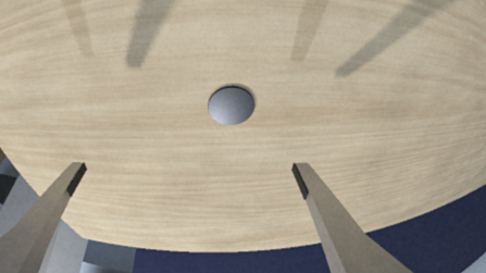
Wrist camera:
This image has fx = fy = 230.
Fingertips to the coin at (x=231, y=104): how far?
1.6 in
L/R offset to pixel (x=289, y=133) from the tips?
2.3 in right
How far ahead of the fingertips is pixel (x=289, y=133), measured along the gripper's pointing direction?
1.5 in
up or down in the cam view to aim at pixel (x=187, y=208)
down
With 1 in more along my pointing direction, would I still be short of pixel (x=187, y=208)?
yes
